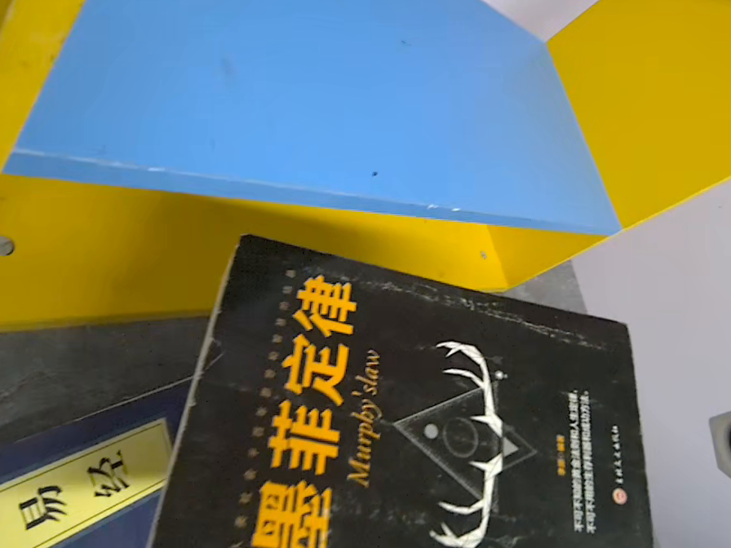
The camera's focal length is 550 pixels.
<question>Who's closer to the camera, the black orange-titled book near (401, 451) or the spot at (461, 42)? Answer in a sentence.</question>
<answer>Between the spot at (461, 42) and the black orange-titled book near (401, 451), the nearer to the camera turns out to be the black orange-titled book near (401, 451).</answer>
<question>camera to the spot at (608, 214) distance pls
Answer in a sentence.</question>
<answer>Relative to the camera, the spot at (608, 214) sits at a depth of 19.4 inches.</answer>
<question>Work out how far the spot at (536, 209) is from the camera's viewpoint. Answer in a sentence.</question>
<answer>The depth of the spot at (536, 209) is 15.1 inches.</answer>
